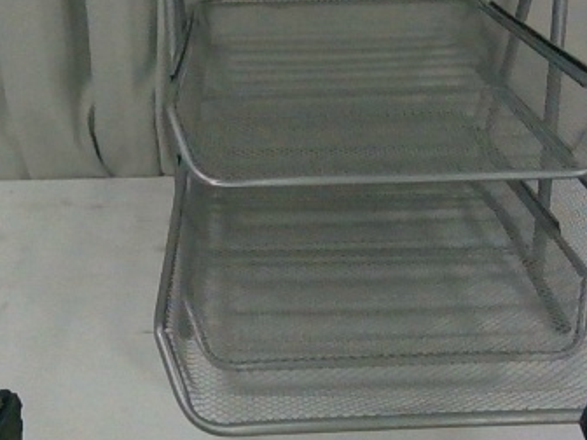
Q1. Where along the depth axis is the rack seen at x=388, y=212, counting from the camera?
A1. 67.8 centimeters.

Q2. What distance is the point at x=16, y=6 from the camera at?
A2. 60.3 centimeters.

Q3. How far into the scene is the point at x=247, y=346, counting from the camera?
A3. 50.8 centimeters.

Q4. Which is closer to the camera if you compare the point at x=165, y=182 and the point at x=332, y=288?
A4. The point at x=332, y=288.

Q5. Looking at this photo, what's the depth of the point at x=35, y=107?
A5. 66.3 centimeters.

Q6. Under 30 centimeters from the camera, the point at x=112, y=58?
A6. No.

